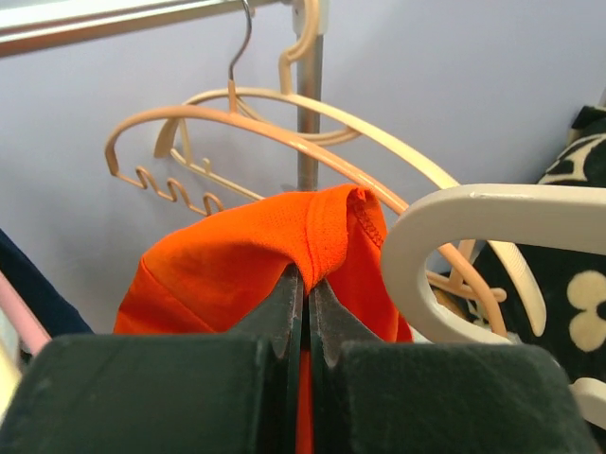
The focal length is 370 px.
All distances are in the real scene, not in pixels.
**Question:** How far is pixel (558, 328) from pixel (349, 155)?
**Answer:** 0.363 m.

**Question:** Looking at this photo, is pixel (40, 193) farther from the camera than pixel (349, 155)? (Y/N)
**Answer:** N.

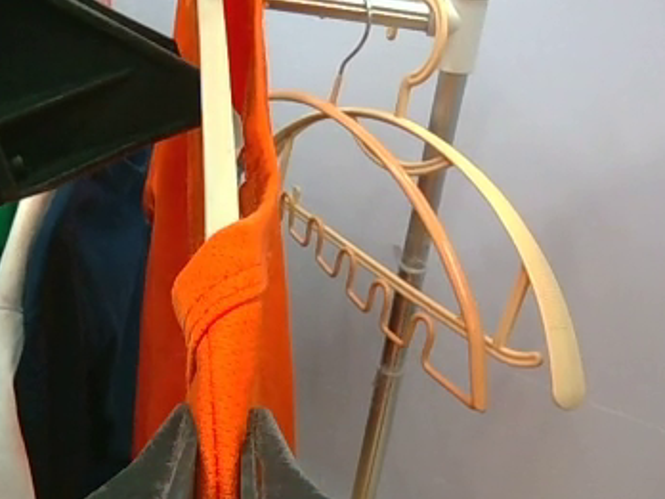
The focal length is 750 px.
**Question:** How far is pixel (6, 257) from pixel (283, 31)?
**Answer:** 0.480 m.

**Question:** Looking at this photo, is pixel (174, 436) farther from the camera than pixel (308, 60)? (Y/N)
**Answer:** N.

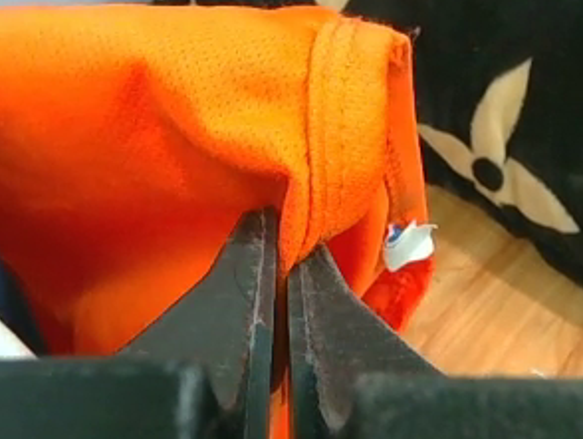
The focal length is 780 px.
**Question:** How far is pixel (173, 205) from pixel (310, 328)?
**Answer:** 0.062 m.

**Question:** Looking at this photo, is pixel (284, 211) farther from the camera than pixel (562, 233)? (Y/N)
**Answer:** N.

